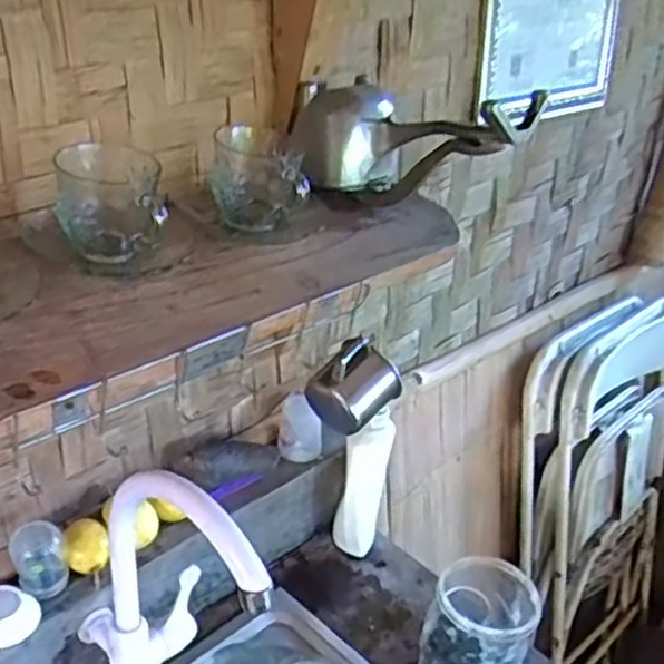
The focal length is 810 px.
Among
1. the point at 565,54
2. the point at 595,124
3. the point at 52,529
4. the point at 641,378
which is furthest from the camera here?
the point at 641,378

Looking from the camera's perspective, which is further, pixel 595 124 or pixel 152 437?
pixel 595 124

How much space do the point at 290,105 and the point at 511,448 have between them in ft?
2.71

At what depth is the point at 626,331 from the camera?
1581mm

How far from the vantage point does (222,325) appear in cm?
60.5

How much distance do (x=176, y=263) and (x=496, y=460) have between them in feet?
3.08

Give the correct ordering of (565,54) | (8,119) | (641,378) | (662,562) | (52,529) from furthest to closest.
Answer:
(662,562) → (641,378) → (565,54) → (52,529) → (8,119)

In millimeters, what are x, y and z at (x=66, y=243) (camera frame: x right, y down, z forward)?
(-217, -71, 655)

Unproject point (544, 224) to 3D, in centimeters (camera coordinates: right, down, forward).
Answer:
(34.7, -17.2, 139.5)

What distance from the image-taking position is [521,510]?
1.46 meters

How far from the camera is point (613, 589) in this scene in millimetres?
1826

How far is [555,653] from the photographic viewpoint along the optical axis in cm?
158.0

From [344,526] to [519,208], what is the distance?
0.61 meters

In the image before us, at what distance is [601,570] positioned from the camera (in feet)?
5.21

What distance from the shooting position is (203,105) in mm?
776

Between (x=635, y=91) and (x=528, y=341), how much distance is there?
473 mm

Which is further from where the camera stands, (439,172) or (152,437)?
(439,172)

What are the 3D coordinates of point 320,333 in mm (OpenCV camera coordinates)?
(-16, 4, 1011)

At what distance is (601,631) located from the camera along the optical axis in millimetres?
1855

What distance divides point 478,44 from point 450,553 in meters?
0.75

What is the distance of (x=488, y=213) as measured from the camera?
4.118ft

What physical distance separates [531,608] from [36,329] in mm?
546

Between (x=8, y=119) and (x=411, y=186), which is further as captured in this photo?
(x=411, y=186)
